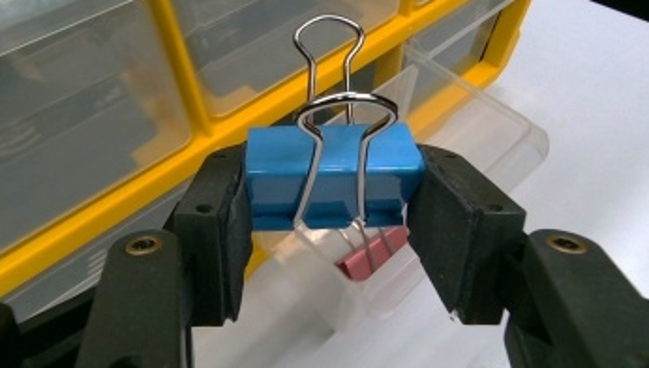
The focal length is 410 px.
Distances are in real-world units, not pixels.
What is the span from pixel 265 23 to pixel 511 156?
11.9 centimetres

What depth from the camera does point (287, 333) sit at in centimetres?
23.5

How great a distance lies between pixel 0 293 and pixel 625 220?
346 millimetres

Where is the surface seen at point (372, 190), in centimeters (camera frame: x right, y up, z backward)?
(1.1, -0.1, -9.2)

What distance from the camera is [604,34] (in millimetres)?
395

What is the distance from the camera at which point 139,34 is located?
0.395 feet

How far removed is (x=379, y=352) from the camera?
231 millimetres

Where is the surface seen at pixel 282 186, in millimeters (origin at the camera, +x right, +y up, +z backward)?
(-9, -1, -87)

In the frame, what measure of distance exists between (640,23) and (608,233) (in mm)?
257

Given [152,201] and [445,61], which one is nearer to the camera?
[152,201]

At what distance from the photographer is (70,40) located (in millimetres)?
107

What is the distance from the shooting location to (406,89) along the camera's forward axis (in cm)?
22.8

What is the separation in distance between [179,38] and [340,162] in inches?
3.03

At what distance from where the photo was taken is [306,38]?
0.582 feet

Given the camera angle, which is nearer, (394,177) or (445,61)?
(394,177)

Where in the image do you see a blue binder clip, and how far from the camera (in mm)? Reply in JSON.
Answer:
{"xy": [332, 177], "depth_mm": 87}

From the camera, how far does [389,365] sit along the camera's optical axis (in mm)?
227

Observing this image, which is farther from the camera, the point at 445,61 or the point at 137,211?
the point at 445,61

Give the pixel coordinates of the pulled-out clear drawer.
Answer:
(469, 130)
